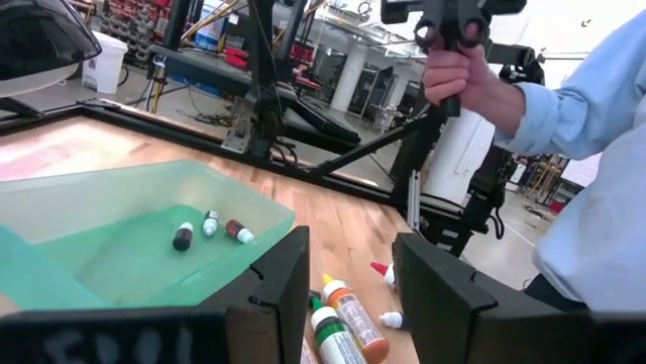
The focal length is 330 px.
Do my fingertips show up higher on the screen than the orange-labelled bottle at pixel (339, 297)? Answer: yes
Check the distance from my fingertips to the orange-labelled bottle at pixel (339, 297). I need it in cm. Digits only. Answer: 24.7
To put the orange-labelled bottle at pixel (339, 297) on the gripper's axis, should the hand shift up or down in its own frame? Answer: down
